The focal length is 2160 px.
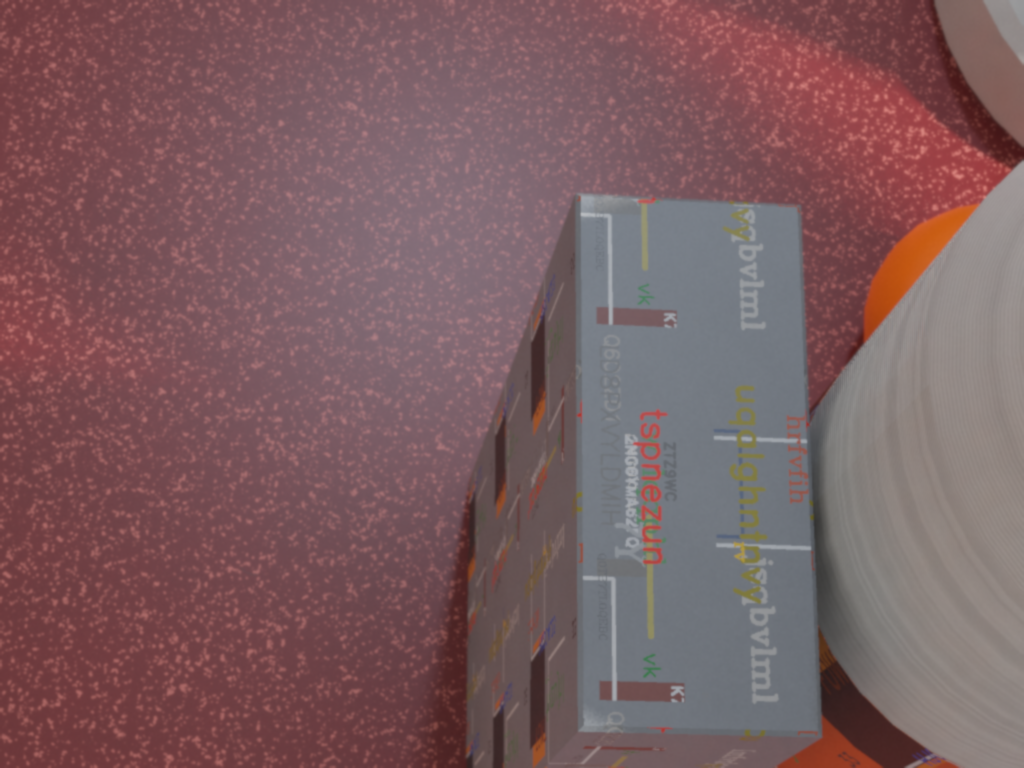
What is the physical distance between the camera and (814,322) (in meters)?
0.548

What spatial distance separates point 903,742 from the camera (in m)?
0.362

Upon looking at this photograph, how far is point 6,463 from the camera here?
51.2cm

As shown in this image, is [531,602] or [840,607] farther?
[531,602]

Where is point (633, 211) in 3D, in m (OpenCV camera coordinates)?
(0.020, -0.029, 0.357)

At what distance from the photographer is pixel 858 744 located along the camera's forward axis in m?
0.378

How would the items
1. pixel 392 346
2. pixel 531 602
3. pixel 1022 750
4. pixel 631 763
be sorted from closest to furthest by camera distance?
pixel 1022 750 → pixel 631 763 → pixel 531 602 → pixel 392 346

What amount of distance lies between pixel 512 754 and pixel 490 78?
0.210 metres

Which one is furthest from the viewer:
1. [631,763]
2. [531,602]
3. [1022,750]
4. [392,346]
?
[392,346]

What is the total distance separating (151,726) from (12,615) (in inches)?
1.64

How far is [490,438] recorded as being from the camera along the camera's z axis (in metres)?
0.478

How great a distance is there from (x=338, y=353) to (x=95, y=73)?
9.6cm

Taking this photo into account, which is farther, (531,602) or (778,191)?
(778,191)

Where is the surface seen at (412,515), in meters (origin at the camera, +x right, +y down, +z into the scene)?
(-0.024, 0.032, 0.520)

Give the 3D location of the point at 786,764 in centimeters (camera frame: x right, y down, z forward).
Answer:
(5.3, 7.4, 41.8)

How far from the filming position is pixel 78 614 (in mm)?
503

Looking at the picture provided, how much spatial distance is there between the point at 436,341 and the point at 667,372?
191 millimetres

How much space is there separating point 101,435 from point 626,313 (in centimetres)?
20.4

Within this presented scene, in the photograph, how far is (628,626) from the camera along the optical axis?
335mm

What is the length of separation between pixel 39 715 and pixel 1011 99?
0.287 metres

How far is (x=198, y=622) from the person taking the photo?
19.91 inches

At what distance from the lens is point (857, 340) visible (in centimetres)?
54.8

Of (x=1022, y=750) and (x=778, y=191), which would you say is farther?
(x=778, y=191)
